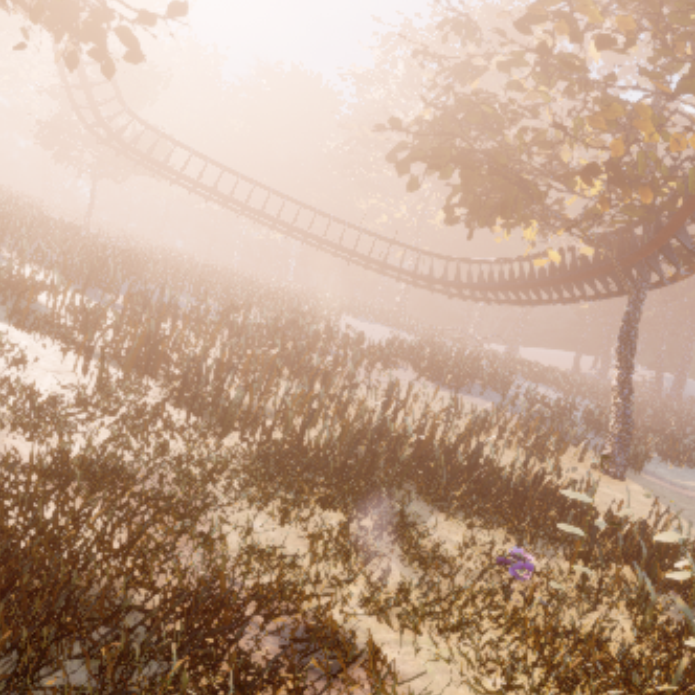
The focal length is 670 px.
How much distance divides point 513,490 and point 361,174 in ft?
155

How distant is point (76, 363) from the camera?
1352cm

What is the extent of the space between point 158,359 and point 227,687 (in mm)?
11958

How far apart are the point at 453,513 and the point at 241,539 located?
18.4 ft

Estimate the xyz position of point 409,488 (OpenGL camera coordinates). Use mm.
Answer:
(1264, -2927, -13491)

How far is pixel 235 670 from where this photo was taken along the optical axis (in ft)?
18.6

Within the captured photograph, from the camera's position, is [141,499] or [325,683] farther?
[141,499]

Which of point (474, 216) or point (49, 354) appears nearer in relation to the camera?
point (49, 354)

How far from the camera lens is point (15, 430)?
30.9 ft

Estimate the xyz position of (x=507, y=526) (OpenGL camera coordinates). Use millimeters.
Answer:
(3180, -3590, -13053)

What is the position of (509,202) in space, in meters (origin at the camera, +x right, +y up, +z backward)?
(4.66, 4.10, -19.57)

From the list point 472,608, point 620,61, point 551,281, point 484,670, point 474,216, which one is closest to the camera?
point 484,670

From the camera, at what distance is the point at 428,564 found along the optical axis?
10.0 metres

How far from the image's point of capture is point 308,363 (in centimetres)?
2089

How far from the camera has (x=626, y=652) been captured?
8.82 m

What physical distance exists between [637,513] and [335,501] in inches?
408

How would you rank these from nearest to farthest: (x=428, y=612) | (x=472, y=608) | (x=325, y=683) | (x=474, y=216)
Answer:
(x=325, y=683)
(x=428, y=612)
(x=472, y=608)
(x=474, y=216)

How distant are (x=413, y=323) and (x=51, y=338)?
37.2 meters

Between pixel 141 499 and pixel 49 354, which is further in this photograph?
pixel 49 354

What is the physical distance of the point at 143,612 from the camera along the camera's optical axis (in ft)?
19.8

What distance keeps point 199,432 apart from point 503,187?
41.7 ft

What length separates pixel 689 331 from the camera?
233ft

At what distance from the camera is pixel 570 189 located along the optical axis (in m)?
19.6
